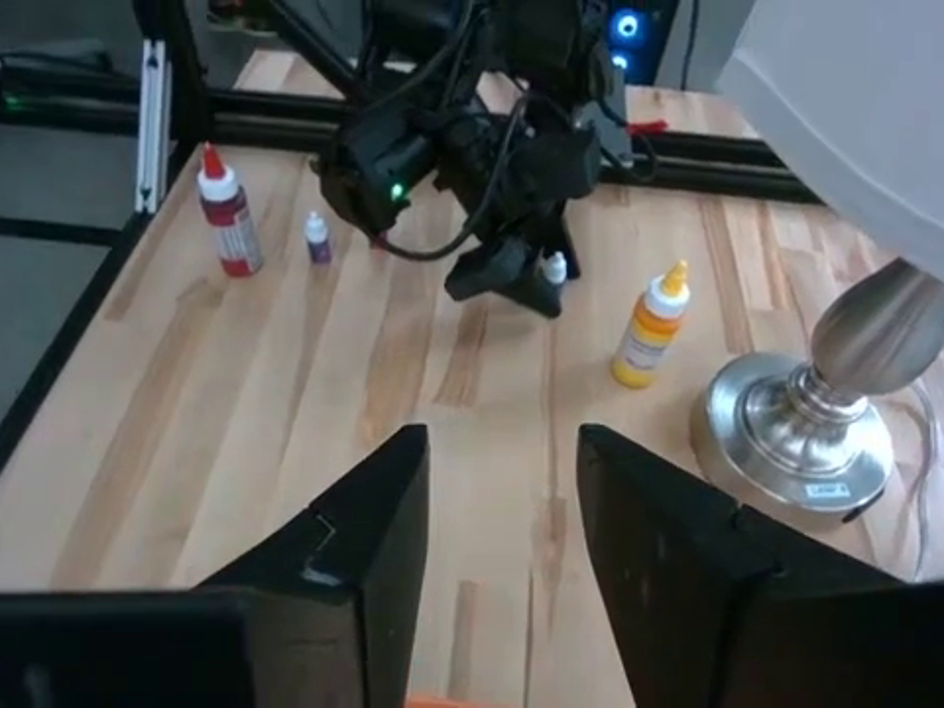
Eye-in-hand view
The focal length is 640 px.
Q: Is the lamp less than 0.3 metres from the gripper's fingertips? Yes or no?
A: yes
